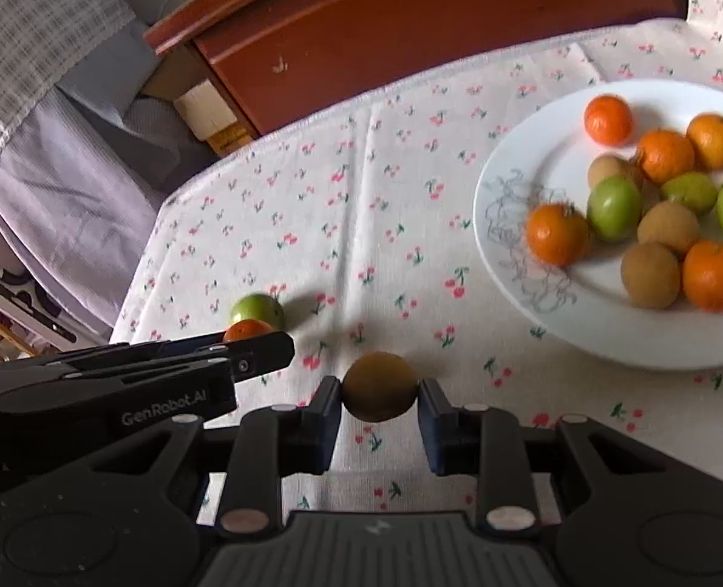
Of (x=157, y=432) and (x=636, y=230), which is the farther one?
(x=636, y=230)

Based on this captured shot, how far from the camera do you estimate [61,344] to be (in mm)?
761

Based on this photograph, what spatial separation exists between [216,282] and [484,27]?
301 mm

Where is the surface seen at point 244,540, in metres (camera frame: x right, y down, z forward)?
(-0.016, 0.034, 0.055)

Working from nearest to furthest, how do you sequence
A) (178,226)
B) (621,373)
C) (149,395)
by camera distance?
1. (149,395)
2. (621,373)
3. (178,226)

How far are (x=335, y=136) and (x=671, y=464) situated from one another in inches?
14.34

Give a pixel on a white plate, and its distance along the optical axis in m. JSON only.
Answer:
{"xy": [535, 190], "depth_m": 0.234}

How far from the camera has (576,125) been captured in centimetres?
24.5

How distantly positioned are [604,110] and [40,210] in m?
0.679

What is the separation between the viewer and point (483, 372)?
196 millimetres

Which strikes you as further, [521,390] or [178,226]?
[178,226]

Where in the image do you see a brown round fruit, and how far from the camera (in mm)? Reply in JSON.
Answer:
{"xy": [381, 387], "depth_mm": 137}

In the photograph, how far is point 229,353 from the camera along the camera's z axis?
5.90 inches

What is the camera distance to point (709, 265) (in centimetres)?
14.0

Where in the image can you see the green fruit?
[256,311]

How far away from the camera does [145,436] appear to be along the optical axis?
3.15 inches

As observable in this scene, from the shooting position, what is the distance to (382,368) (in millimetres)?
140

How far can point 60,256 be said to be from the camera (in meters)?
0.575

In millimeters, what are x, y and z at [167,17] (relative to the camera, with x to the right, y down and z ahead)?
(-169, -234, 308)

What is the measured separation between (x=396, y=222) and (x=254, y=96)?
0.217 m
